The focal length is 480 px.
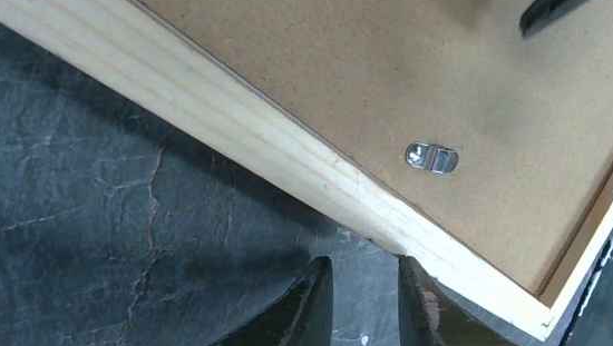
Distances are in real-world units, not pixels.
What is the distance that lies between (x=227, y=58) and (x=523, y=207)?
0.133 metres

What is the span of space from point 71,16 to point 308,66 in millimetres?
51

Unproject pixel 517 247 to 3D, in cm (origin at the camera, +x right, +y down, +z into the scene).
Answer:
(8.9, 3.1, 19.1)

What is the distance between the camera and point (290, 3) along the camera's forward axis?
0.114 meters

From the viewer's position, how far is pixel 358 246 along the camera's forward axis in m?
0.160

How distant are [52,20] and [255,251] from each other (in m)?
0.076

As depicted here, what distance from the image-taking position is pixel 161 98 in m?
0.097

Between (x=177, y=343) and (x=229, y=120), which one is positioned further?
(x=177, y=343)

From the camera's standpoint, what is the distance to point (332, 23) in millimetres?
121

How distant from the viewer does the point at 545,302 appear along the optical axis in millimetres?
207

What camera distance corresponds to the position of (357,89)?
5.10 inches

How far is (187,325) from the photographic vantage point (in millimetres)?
136

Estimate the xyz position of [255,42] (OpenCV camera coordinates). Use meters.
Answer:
(-0.011, -0.029, 0.113)

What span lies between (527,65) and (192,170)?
0.117 meters

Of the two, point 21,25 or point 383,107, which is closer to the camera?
point 21,25

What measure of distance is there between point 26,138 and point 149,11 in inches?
1.45

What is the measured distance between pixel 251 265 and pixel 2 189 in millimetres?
62

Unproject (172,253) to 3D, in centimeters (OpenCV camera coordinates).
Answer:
(-3.4, 2.1, 12.8)

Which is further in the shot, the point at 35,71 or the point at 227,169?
the point at 227,169

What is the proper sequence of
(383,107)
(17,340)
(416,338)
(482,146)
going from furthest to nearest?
(482,146), (383,107), (17,340), (416,338)

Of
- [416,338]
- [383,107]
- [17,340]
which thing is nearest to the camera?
[416,338]

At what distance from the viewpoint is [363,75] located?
129 mm

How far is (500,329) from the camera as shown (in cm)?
22.2
